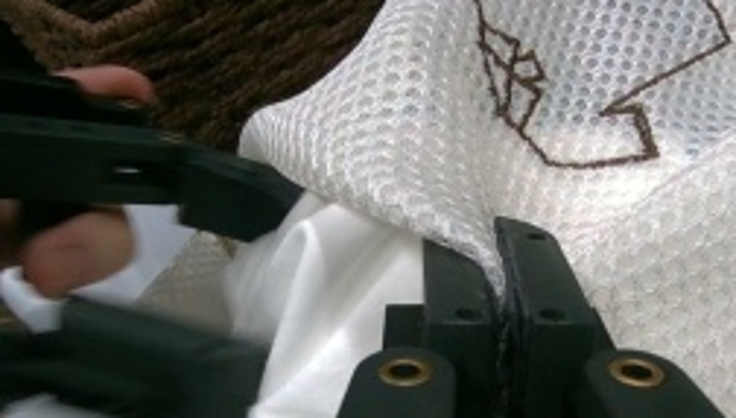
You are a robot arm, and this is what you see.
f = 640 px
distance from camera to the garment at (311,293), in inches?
The garment at (311,293) sits 5.1 inches from the camera.
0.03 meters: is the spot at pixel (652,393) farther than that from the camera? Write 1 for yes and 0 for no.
1
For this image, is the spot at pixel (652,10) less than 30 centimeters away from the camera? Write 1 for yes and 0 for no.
1
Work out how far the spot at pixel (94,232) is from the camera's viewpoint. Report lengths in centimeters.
The camera is separated from the spot at pixel (94,232) by 17.5 centimeters.
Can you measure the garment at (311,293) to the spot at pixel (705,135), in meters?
The 3D distance between the garment at (311,293) and the spot at pixel (705,135) comes to 0.116 meters.
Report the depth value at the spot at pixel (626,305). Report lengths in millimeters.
The range from the camera to the spot at pixel (626,305) is 122 millimeters.
